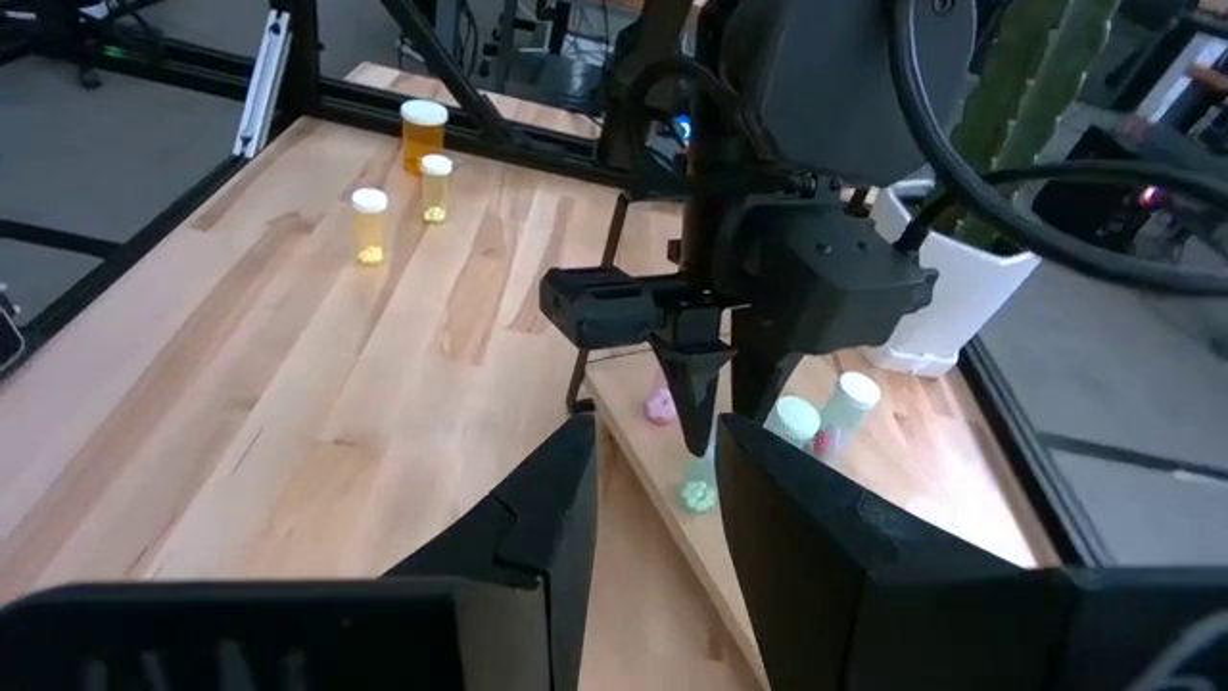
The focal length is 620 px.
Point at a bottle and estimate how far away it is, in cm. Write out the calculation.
Location: (369, 198)
Opposite edges: (369, 189), (369, 263)
Apparent span = 263 - 189 = 74 px
Physical span ≈ 6.3 cm
Depth = focal length × physical span / apparent span = 620 × 6.3 / 74 = 52.8 cm
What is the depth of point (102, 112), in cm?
210.3
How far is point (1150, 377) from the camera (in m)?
2.356
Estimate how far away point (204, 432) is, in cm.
37.4
